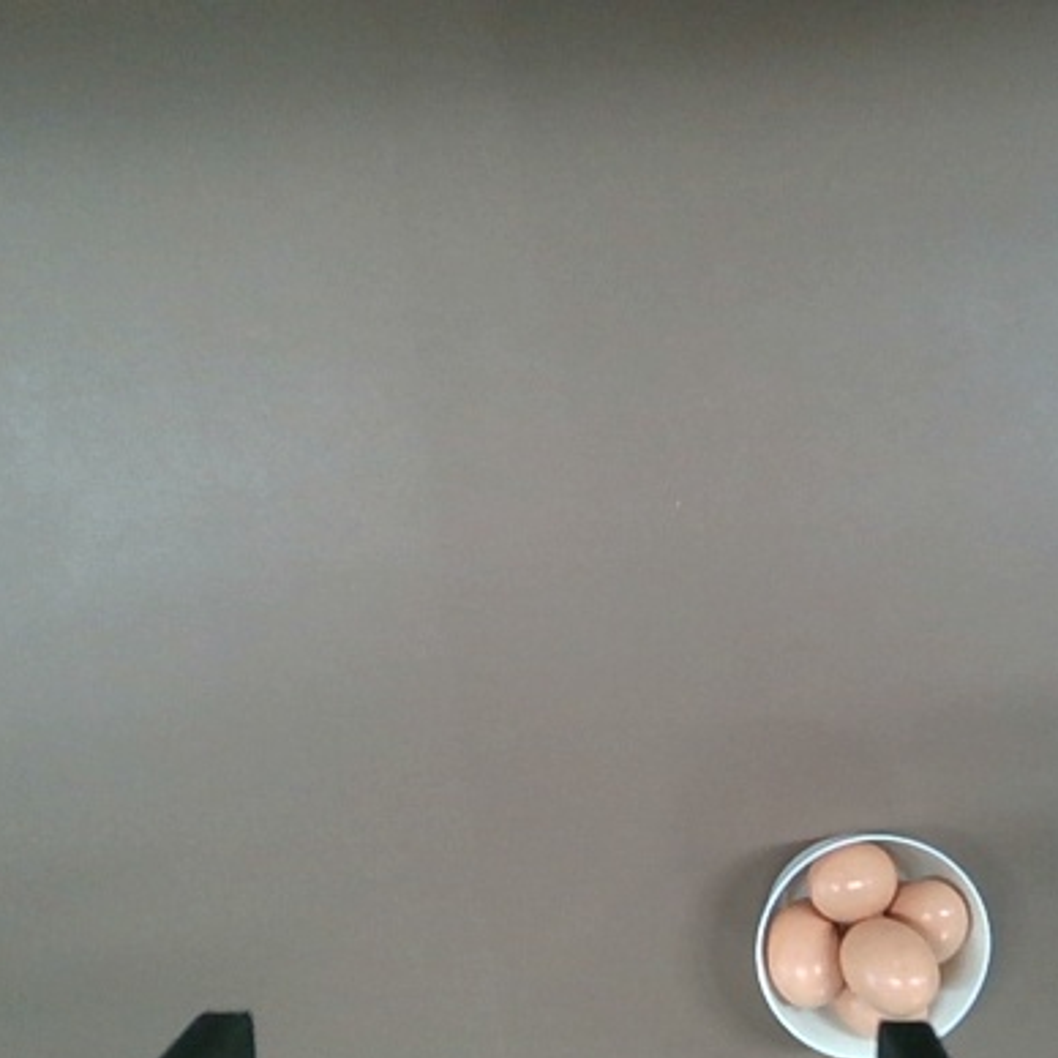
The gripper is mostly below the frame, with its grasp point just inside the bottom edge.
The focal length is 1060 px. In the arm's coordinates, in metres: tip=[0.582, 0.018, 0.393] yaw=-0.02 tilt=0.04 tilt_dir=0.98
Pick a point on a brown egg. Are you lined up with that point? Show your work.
Brown egg: pixel (852, 884)
Spot straight below the gripper: (599, 712)
Gap right in the picture ≈ 0.124 m
Gap up in the picture ≈ -0.083 m
Picture right, in the arm's axes = (cos(yaw), sin(yaw)) = (cos(-0.02), sin(-0.02)) = (1.000, -0.020)
Picture up, in the arm's axes = (-sin(yaw), cos(yaw)) = (0.020, 1.000)
Move = gap right × picture right + gap up × picture up = 0.124 × (1.000, -0.020) + (-0.083) × (0.020, 1.000) = (0.122, -0.085) m
New position = tip + move = (0.582, 0.018) + (0.122, -0.085) = (0.704, -0.067) m
Length of the move = √(0.122² + (-0.085)²) = 0.149 m
Lined up (within 0.02 m)? 0.149 ≥ 0.02, so no
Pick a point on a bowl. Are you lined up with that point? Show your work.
Bowl: pixel (920, 860)
Spot straight below the gripper: (599, 712)
Gap right in the picture ≈ 0.166 m
Gap up in the picture ≈ -0.078 m
Picture right, in the arm's axes = (cos(yaw), sin(yaw)) = (cos(-0.02), sin(-0.02)) = (1.000, -0.020)
Picture up, in the arm's axes = (-sin(yaw), cos(yaw)) = (0.020, 1.000)
Move = gap right × picture right + gap up × picture up = 0.166 × (1.000, -0.020) + (-0.078) × (0.020, 1.000) = (0.164, -0.081) m
New position = tip + move = (0.582, 0.018) + (0.164, -0.081) = (0.746, -0.063) m
Length of the move = √(0.164² + (-0.081)²) = 0.183 m
Lined up (within 0.02 m)? 0.183 ≥ 0.02, so no
